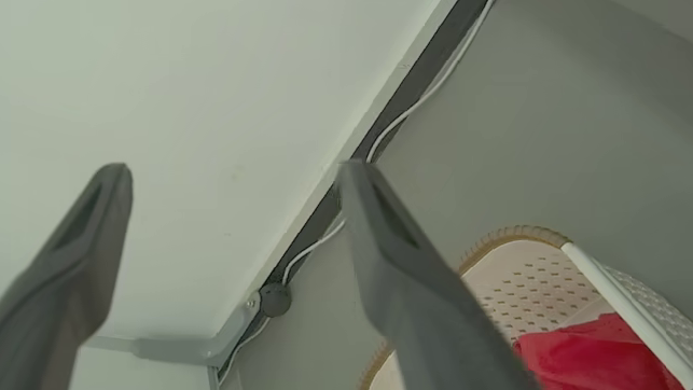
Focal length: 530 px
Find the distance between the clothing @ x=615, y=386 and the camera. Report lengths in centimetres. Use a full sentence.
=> Looking through the camera, the clothing @ x=615, y=386 is about 42.0 cm away.
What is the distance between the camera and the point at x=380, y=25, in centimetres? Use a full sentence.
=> In camera coordinates, the point at x=380, y=25 has a depth of 68.8 cm.
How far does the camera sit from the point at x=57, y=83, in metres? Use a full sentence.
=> The camera sees the point at x=57, y=83 at a depth of 0.585 m.
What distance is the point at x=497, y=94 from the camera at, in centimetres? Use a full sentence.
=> The range from the camera to the point at x=497, y=94 is 65.1 cm.
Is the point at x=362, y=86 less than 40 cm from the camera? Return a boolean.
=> False
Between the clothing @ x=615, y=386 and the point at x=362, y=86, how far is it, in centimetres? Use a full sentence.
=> The clothing @ x=615, y=386 lies at a distance from the point at x=362, y=86 of about 44.8 cm.
